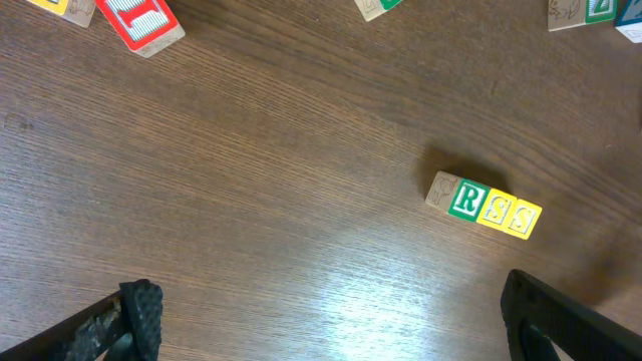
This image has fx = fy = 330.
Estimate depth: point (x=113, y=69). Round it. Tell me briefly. Roughly 20 centimetres.
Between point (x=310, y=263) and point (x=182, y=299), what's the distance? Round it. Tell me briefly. Around 10 centimetres, point to point.
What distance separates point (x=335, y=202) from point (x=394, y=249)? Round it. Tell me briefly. 7 centimetres or so.
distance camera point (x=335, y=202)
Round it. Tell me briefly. About 26 centimetres from the camera.
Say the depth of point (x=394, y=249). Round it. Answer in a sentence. The depth is 28 centimetres.
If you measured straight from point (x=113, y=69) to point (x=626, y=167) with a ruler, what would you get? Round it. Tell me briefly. Approximately 47 centimetres.
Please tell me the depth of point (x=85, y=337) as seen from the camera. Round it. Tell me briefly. 7 centimetres from the camera.
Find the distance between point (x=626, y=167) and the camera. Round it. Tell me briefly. Close to 33 centimetres.
